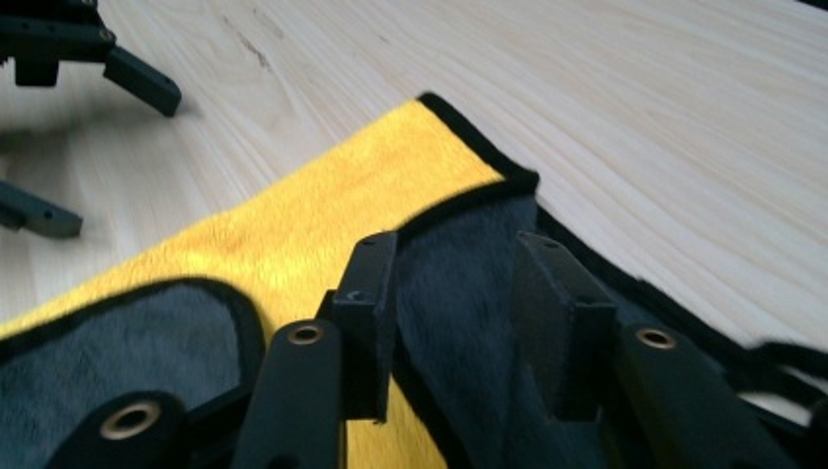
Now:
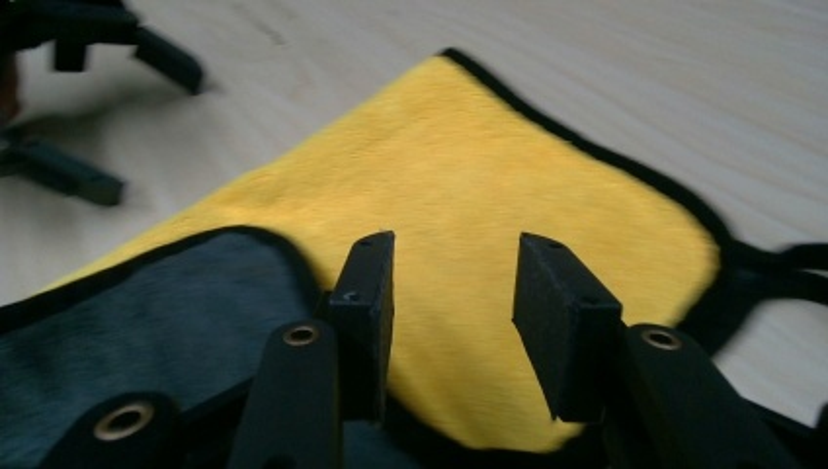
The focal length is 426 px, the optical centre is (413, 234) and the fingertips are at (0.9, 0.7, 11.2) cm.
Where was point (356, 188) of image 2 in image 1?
[321, 239]
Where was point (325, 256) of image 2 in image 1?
[282, 317]
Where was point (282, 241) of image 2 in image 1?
[237, 298]
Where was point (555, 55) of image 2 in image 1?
[541, 100]
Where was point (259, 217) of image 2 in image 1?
[218, 267]
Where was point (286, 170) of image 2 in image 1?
[249, 218]
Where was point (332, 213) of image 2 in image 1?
[294, 267]
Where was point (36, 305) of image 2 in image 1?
out of view
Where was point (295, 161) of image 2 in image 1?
[261, 208]
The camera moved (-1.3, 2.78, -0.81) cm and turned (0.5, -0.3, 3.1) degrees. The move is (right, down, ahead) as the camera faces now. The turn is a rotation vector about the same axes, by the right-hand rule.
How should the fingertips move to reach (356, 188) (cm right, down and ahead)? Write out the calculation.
Match in image 1: (321, 239)
Lens distortion: small
Without the rotation = (321, 239) rotated by (-0.5, 0.3, -3.1) degrees = (324, 248)
Shift in y = 248 − 188 = 60 px
Pixels from centre = 248 − 234 = 14 px
Depth = (focal length × move down − pixels from centre × move ahead) ÷ shift = (426 × 2.78 − 14 × (-0.81)) ÷ 60 = (1184.28 − (-11.34)) ÷ 60 = 1195.62 ÷ 60 = 19.9 cm
Right of the camera = (x − centre x) × depth ÷ focal length = (356 − 413) × 19.9 ÷ 426 = -2.7 cm
Down from the camera = (y − centre y) × depth ÷ focal length = (188 − 234) × 19.9 ÷ 426 = -2.1 cm
From the fingertips = (right, down, depth) − fingertips = (-2.7, -2.1, 19.9) − (0.9, 0.7, 11.2) = (-3.6, -2.8, 8.7) cm
Between the fingers? no
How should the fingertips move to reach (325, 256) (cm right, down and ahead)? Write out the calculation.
Match in image 1: (282, 317)
Lens distortion: small
Without the rotation = (282, 317) rotated by (-0.5, 0.3, -3.1) degrees = (289, 328)
Shift in y = 328 − 256 = 72 px
Pixels from centre = 328 − 234 = 94 px
Depth = (focal length × move down − pixels from centre × move ahead) ÷ shift = (426 × 2.78 − 94 × (-0.81)) ÷ 72 = (1184.28 − (-76.14)) ÷ 72 = 1260.42 ÷ 72 = 17.5 cm
Right of the camera = (x − centre x) × depth ÷ focal length = (325 − 413) × 17.5 ÷ 426 = -3.6 cm
Down from the camera = (y − centre y) × depth ÷ focal length = (256 − 234) × 17.5 ÷ 426 = 0.9 cm
From the fingertips = (right, down, depth) − fingertips = (-3.6, 0.9, 17.5) − (0.9, 0.7, 11.2) = (-4.5, 0.2, 6.3) cm
Between the fingers? no
